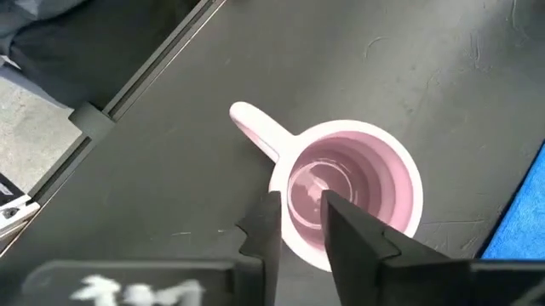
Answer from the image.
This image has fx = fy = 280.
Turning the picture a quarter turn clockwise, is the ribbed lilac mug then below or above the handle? below
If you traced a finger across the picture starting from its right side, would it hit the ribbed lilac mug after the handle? no
